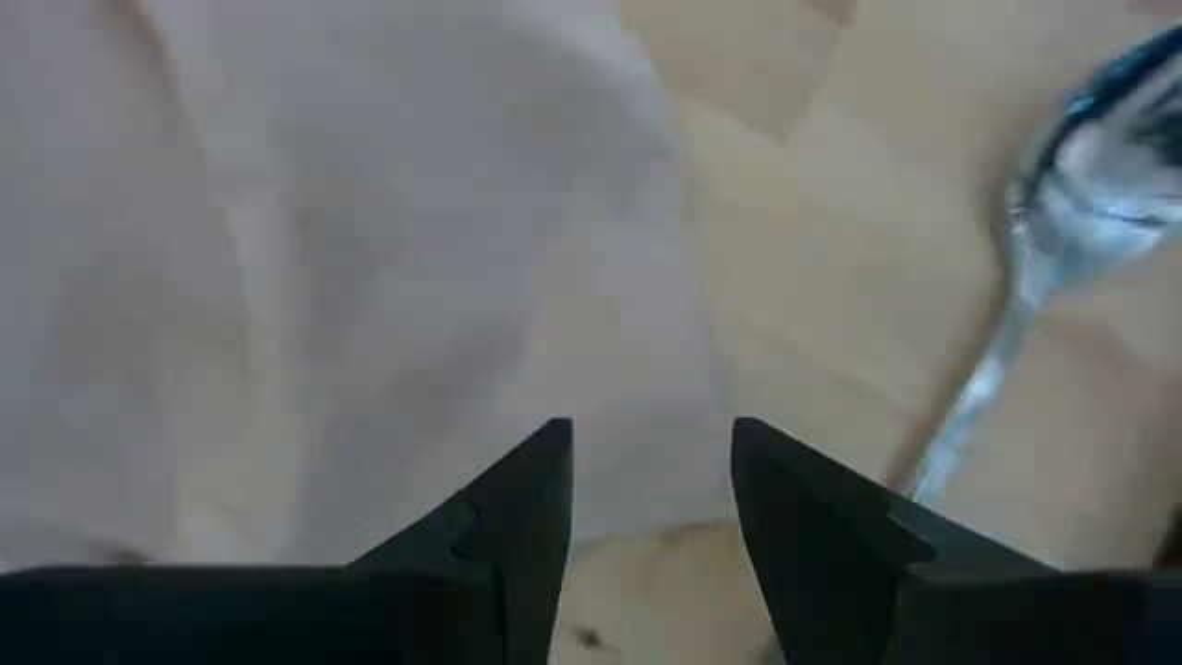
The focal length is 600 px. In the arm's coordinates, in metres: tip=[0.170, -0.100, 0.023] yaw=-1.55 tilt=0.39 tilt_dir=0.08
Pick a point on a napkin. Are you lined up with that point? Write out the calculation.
Napkin: pixel (335, 261)
Going straight down, the gripper lands at: (639, 417)
Error right in the picture ≈ -0.074 m
Error up in the picture ≈ 0.037 m
Picture right, in the arm's axes = (cos(yaw), sin(yaw)) = (cos(-1.55), sin(-1.55)) = (0.021, -1.000)
Picture up, in the arm's axes = (-sin(yaw), cos(yaw)) = (1.000, 0.021)
Move = error right × picture right + error up × picture up = -0.074 × (0.021, -1.000) + 0.037 × (1.000, 0.021) = (0.035, 0.075) m
New position = tip + move = (0.170, -0.100) + (0.035, 0.075) = (0.205, -0.025) m
Distance to move = √(0.035² + 0.075²) = 0.083 m
Lined up (within 0.02 m)? 0.083 ≥ 0.02, so no
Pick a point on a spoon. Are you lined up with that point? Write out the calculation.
Spoon: pixel (1035, 298)
Going straight down, the gripper lands at: (639, 417)
Error right in the picture ≈ 0.097 m
Error up in the picture ≈ 0.029 m
Picture right, in the arm's axes = (cos(yaw), sin(yaw)) = (cos(-1.55), sin(-1.55)) = (0.021, -1.000)
Picture up, in the arm's axes = (-sin(yaw), cos(yaw)) = (1.000, 0.021)
Move = error right × picture right + error up × picture up = 0.097 × (0.021, -1.000) + 0.029 × (1.000, 0.021) = (0.031, -0.096) m
New position = tip + move = (0.170, -0.100) + (0.031, -0.096) = (0.201, -0.196) m
Distance to move = √(0.031² + (-0.096)²) = 0.101 m
Lined up (within 0.02 m)? 0.101 ≥ 0.02, so no
